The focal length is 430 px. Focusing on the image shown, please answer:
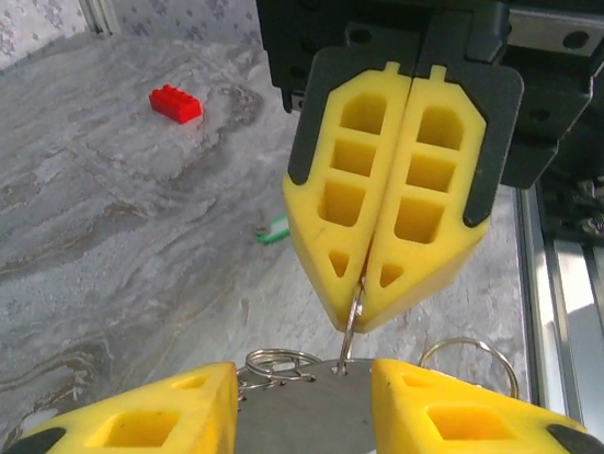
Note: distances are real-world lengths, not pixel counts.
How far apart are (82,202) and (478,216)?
406 millimetres

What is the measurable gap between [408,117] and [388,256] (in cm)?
3.5

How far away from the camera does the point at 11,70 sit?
0.642m

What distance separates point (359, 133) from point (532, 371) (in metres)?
0.251

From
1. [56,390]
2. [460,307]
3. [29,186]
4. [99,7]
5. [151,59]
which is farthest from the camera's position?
[99,7]

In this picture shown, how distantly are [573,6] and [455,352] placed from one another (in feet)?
0.754

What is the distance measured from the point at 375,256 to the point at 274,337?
0.216 m

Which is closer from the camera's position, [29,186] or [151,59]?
[29,186]

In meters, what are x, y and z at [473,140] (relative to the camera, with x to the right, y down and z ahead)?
(0.041, -0.021, 0.104)

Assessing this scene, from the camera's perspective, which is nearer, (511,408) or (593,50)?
(511,408)

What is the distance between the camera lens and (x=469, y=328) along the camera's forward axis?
30.4cm

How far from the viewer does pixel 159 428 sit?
0.232 feet

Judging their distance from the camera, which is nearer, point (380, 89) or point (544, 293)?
point (380, 89)

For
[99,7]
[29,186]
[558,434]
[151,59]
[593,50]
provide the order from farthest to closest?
[99,7]
[151,59]
[29,186]
[593,50]
[558,434]

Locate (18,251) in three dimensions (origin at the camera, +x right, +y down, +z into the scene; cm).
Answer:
(-24.9, 2.2, 37.0)

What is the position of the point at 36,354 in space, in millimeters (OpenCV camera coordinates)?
(-187, 90, 298)

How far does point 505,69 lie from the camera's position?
10.6 cm

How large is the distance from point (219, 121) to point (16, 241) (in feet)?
0.821

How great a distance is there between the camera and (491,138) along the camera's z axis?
0.340ft

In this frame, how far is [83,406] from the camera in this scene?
27.2 centimetres

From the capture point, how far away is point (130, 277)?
346 mm

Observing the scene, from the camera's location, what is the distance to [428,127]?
111 millimetres

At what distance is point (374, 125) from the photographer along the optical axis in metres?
0.115
